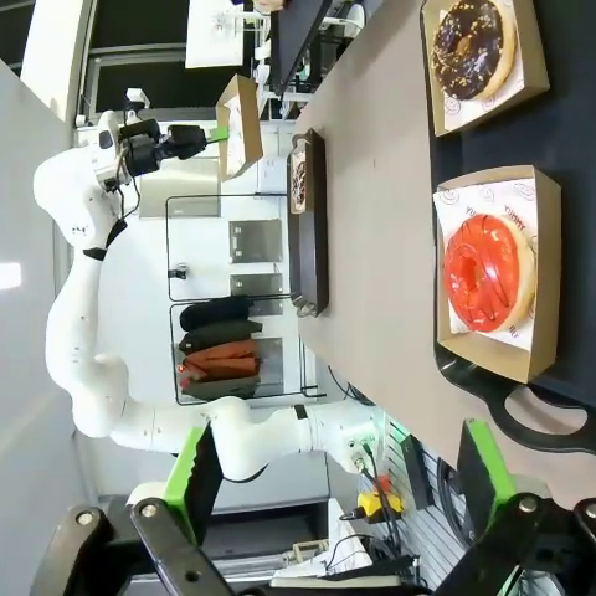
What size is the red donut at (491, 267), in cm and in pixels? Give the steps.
Physical span ≈ 8.8 cm
Opposite edges: (489, 215), (489, 332)
Span in the image = 332 - 215 = 117 px
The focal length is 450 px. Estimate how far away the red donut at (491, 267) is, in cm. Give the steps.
Distance from the camera = focal length × physical span / span in the image = 450 × 8.8 / 117 = 33.8 cm
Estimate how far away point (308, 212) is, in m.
0.923
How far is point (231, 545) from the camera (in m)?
4.089
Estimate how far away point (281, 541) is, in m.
4.230
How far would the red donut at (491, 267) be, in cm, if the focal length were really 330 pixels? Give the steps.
Distance from the camera = focal length × physical span / span in the image = 330 × 8.8 / 117 = 24.8 cm
